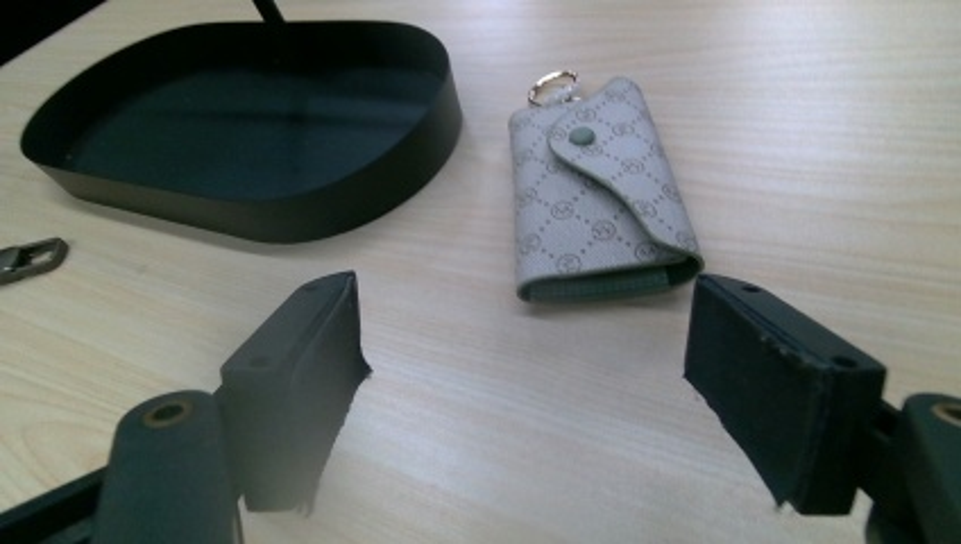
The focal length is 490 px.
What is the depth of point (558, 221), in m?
0.186
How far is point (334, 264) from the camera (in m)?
0.225
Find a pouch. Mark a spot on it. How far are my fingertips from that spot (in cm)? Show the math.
Where the fingertips would meet: at (518, 300), depth ≈ 11.2 cm
Pouch: at (601, 223), depth ≈ 18.0 cm
Ahead = object depth − fingertip depth = 18.0 − 11.2 = 6.8 cm
Right of the fingertips ≈ 3.6 cm
Down from the fingertips ≈ -2.4 cm
Total distance = √(ahead² + right² + down²) = √(6.8² + 3.6² + (-2.4)²) = 8.1 cm
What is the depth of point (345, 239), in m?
0.233
